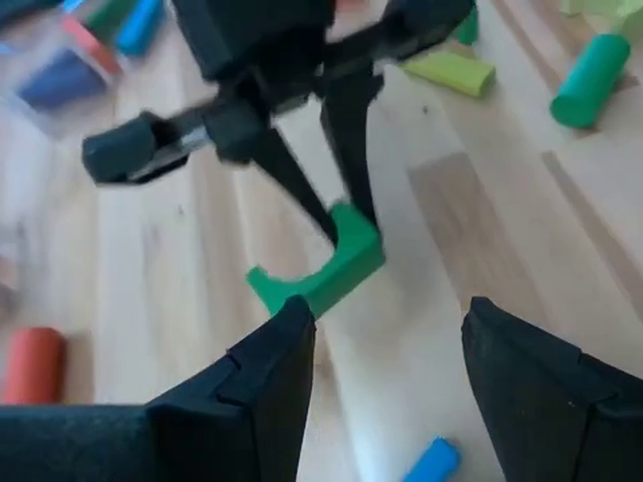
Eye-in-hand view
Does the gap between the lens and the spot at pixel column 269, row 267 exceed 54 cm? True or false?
False.

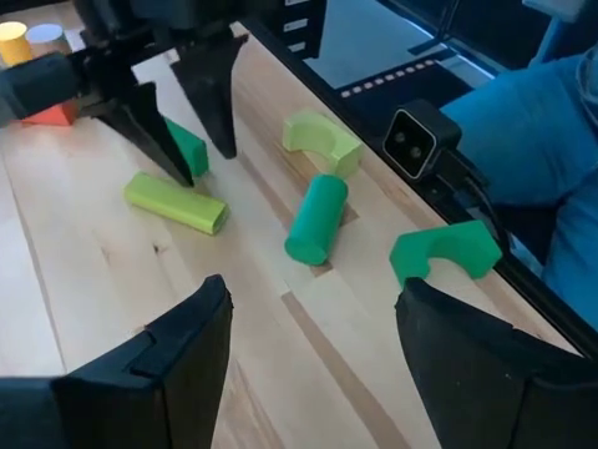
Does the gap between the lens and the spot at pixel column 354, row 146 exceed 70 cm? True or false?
False.

